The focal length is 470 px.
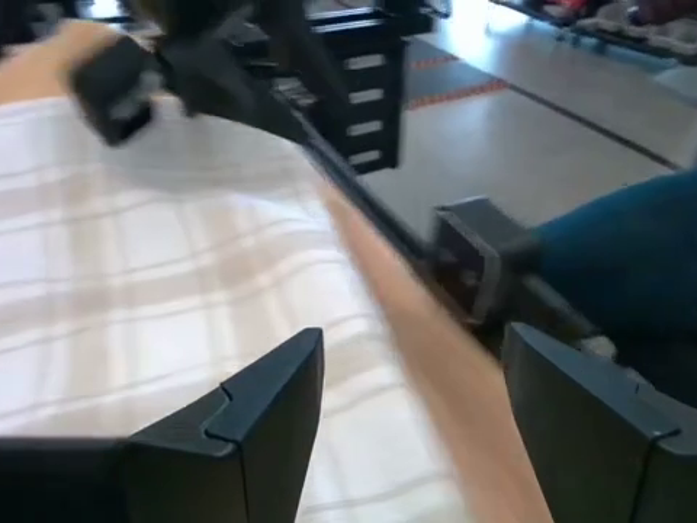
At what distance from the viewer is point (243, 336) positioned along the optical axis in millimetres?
227

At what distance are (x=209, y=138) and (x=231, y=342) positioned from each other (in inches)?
6.15

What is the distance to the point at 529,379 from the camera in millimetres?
90

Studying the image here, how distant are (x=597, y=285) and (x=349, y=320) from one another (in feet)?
1.736

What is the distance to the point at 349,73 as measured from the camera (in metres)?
0.586

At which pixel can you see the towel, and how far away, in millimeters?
[98, 276], 257 millimeters

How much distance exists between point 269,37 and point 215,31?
0.039 m

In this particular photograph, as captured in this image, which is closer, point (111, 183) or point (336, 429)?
point (336, 429)

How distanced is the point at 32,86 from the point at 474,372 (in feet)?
1.210

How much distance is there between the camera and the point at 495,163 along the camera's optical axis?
6.516ft

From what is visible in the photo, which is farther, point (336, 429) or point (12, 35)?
point (12, 35)

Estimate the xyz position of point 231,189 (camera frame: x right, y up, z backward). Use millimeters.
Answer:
(-74, 45, -303)

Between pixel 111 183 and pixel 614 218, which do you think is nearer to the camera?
pixel 111 183

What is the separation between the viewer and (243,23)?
286mm

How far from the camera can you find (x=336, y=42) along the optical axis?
0.559 metres

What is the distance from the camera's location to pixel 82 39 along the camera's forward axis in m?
0.384

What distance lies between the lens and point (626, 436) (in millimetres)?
62

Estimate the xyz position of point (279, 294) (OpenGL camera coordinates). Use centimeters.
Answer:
(-3.5, -1.7, -24.6)
